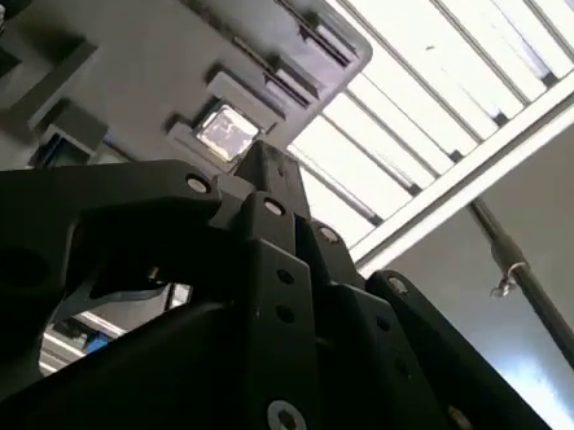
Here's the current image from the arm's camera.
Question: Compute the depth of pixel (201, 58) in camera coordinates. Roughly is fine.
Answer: About 33 cm

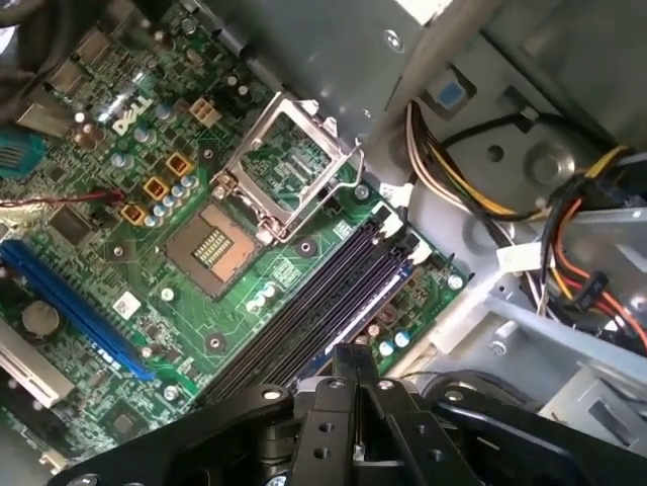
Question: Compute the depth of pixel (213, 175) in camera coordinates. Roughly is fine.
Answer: About 22 cm

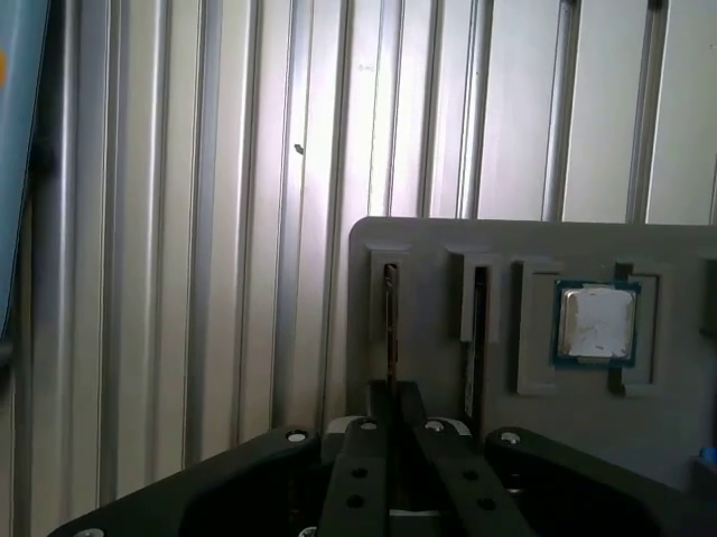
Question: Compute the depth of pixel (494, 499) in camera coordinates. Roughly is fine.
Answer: About 8 cm

